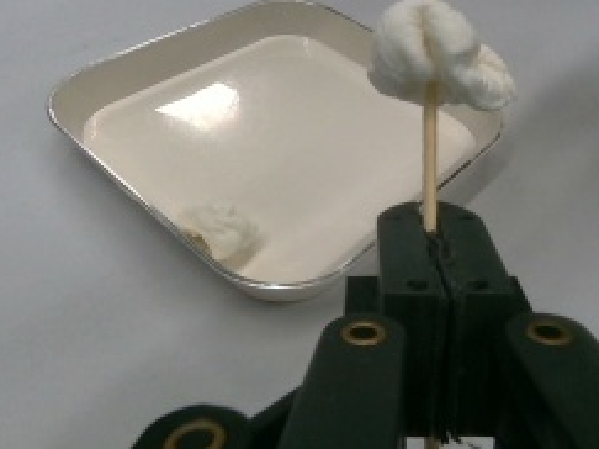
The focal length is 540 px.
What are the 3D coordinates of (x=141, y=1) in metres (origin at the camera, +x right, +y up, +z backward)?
(-0.089, 0.128, -0.319)

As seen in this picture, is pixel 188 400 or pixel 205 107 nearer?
pixel 188 400

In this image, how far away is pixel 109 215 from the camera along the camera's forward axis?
0.209 metres

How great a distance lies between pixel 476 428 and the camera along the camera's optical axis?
0.254ft

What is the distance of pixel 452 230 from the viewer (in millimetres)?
95

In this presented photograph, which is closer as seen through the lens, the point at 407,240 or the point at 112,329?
the point at 407,240

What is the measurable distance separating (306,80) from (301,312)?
0.134 meters

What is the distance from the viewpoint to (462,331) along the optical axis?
0.076 metres

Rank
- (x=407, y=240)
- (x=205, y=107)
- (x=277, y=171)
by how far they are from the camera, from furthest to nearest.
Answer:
(x=205, y=107)
(x=277, y=171)
(x=407, y=240)

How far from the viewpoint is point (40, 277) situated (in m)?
0.190

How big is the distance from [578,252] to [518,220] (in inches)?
1.03

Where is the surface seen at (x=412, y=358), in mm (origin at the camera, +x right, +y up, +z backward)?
(17, -20, -77)

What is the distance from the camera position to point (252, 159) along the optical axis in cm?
22.9

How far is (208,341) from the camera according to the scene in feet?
0.571

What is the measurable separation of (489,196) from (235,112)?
0.120m

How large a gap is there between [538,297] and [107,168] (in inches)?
6.35

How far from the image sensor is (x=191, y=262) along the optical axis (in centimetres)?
19.5
